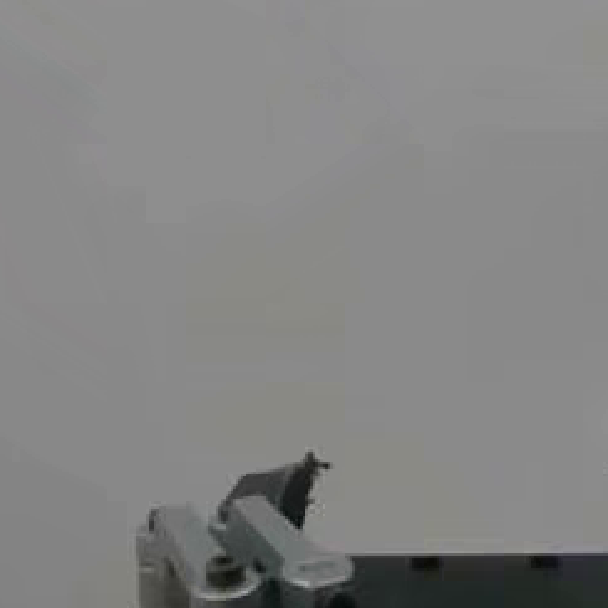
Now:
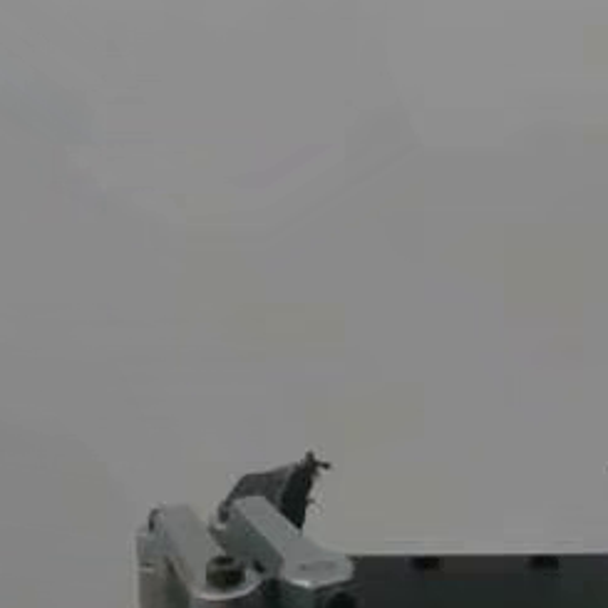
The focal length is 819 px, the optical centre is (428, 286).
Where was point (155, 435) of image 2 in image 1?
[141, 415]
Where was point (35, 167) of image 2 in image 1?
[19, 148]
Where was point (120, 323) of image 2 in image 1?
[106, 305]
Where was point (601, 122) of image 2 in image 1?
[584, 106]
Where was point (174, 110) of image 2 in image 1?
[159, 92]
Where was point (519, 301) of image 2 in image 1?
[502, 282]
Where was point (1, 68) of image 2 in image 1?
out of view
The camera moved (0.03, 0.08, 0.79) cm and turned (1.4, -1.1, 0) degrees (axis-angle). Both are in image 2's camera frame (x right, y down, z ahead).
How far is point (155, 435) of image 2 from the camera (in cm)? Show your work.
In image 1: (141, 415)
Lens distortion: small
With the camera's turn undone = (141, 415) rotated by (-1.4, 1.1, 0) degrees = (157, 435)
Shift in x = 157 − 155 = 2 px, too small to triangulate
Depth by eye ≈ 64.4 cm
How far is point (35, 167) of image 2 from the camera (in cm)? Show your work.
In image 1: (19, 148)
Lens distortion: small
With the camera's turn undone = (19, 148) rotated by (-1.4, 1.1, 0) degrees = (40, 170)
Shift in x = 40 − 35 = 5 px, too small to triangulate
Depth by eye ≈ 64.3 cm
